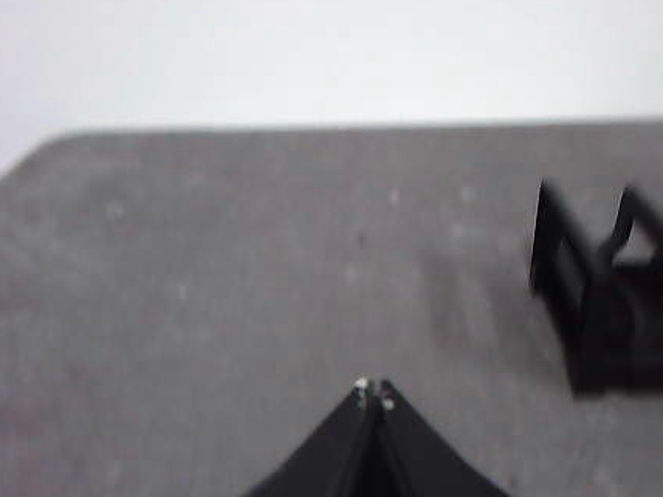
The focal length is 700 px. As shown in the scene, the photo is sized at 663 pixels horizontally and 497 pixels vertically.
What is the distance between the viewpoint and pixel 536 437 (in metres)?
0.348

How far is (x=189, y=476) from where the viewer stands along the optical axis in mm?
337

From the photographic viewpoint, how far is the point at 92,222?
588mm

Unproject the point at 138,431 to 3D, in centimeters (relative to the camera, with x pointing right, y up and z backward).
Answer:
(-9.8, -9.4, -36.6)

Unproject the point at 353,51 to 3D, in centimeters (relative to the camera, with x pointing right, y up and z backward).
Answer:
(2.4, 21.1, -75.9)

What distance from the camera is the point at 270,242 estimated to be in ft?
1.788

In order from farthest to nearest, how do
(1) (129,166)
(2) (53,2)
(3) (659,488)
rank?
(2) (53,2) > (1) (129,166) > (3) (659,488)

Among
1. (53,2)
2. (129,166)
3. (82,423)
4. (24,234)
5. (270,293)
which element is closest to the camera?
(82,423)

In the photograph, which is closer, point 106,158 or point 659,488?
point 659,488

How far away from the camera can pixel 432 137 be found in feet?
2.444

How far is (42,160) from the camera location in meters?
0.727

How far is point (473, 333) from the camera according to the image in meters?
0.428

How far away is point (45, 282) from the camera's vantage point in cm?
50.6

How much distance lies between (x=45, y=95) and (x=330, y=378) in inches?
21.75

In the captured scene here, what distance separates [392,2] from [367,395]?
678mm

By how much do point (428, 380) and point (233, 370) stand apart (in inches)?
4.39

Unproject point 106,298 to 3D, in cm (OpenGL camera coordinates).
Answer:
(-15.1, -3.3, -48.3)

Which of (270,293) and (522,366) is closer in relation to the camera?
(522,366)

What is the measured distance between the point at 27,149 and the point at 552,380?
2.158ft

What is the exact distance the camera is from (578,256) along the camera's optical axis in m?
0.365

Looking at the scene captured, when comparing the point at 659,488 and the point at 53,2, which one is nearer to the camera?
the point at 659,488

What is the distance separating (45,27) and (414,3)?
15.06 inches

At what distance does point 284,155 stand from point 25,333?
13.08 inches
